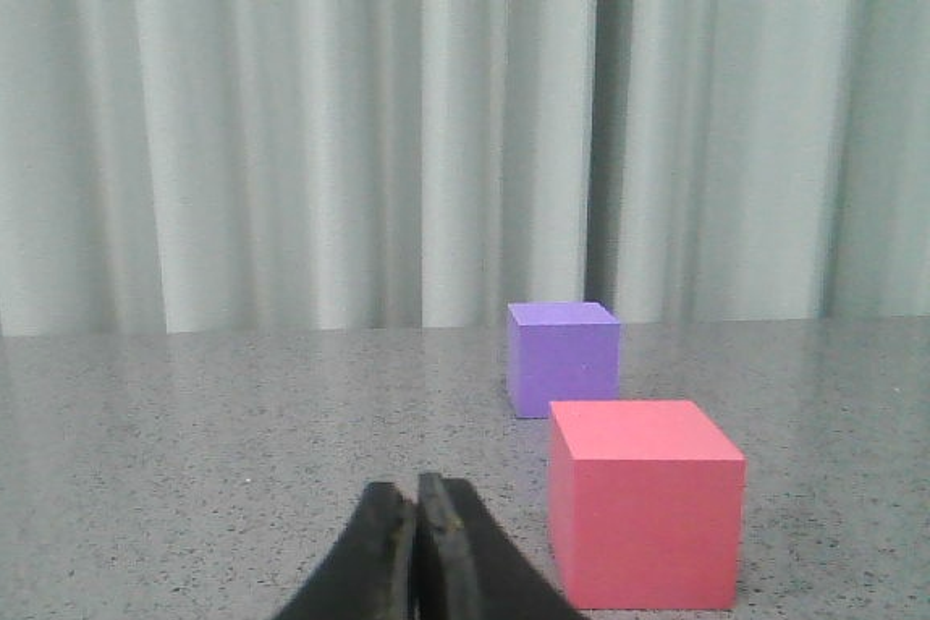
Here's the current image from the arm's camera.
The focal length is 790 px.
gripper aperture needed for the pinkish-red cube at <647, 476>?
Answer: I'd estimate 7.3 cm.
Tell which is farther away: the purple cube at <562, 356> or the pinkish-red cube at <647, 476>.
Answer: Probably the purple cube.
